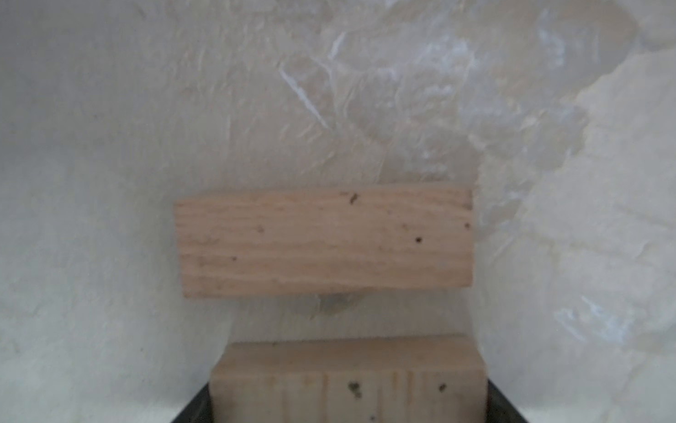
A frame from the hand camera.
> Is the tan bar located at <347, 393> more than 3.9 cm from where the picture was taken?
yes
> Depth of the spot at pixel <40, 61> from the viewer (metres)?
~0.088 m
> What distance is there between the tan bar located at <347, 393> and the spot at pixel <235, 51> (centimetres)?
~9.2 cm
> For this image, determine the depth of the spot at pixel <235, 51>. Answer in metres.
~0.085 m
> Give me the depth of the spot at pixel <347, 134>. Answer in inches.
~3.4 in
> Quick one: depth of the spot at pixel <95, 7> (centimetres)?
~8.5 cm
